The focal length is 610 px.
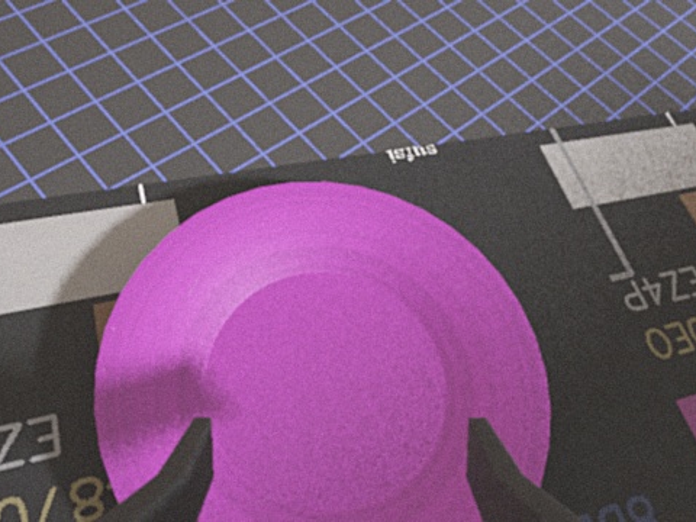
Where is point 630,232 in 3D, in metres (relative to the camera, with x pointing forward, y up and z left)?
(0.309, 0.014, -0.141)

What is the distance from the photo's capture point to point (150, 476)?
20.0 cm

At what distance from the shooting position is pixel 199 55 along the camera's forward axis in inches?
12.20

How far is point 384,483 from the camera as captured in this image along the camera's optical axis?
8.84 inches

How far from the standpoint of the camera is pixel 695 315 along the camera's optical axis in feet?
0.96

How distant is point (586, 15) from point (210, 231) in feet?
0.94

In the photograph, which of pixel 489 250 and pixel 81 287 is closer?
pixel 81 287

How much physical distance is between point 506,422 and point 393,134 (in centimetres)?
15.2

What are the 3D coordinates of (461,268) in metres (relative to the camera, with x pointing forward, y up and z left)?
(0.262, -0.003, -0.048)

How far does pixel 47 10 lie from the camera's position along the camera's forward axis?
30.5 centimetres

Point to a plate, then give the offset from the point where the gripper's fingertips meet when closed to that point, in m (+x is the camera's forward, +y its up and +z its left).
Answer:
(319,360), offset (0.065, 0.015, 0.009)

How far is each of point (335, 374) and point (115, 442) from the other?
0.274ft

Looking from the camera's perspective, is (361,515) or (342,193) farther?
(342,193)

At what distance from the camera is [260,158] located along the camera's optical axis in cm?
28.7

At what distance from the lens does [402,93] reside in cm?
32.5

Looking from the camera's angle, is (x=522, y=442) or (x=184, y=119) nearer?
(x=522, y=442)

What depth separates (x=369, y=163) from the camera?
0.978ft

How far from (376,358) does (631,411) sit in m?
0.11
